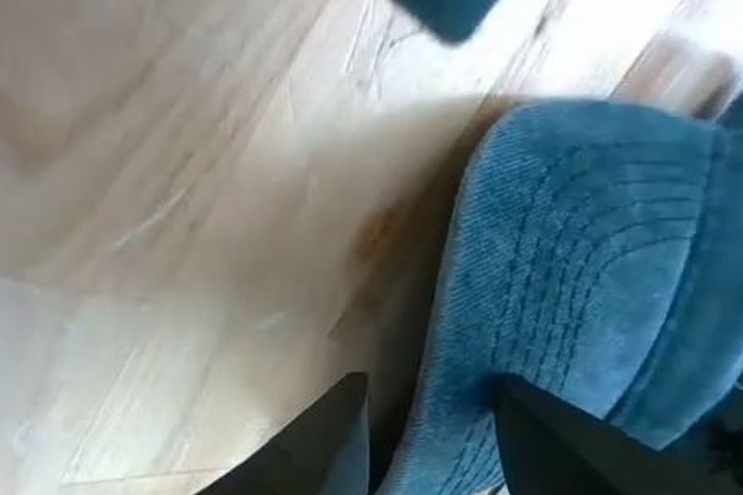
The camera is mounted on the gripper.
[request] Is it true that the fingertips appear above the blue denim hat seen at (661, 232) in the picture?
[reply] No.
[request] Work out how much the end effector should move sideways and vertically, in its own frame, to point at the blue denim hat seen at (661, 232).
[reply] You'd move 5.9cm to the right and 2.7cm up.
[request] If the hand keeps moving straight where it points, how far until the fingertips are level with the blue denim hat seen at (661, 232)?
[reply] 2.9cm forward.
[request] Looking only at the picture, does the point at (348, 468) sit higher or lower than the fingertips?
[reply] In the picture, the point at (348, 468) appears lower than the fingertips.
